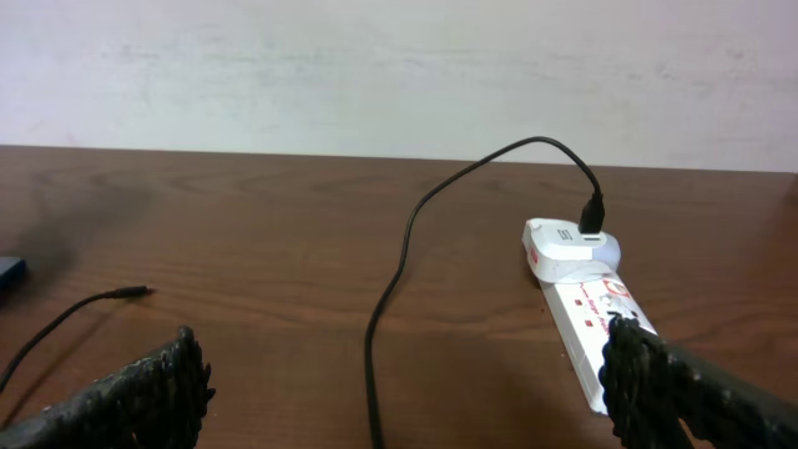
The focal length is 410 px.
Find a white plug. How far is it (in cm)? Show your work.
Location: (575, 260)
Opposite edges: (555, 322), (627, 291)
Apparent span = sqrt((627 - 555)**2 + (322 - 291)**2) = 78 px
Real span ~ 6.7 cm
Distance = focal length * real span / apparent span = 410 * 6.7 / 78 = 35.2 cm
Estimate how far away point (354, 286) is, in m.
0.37
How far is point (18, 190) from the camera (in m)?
0.52
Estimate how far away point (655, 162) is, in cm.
60.7
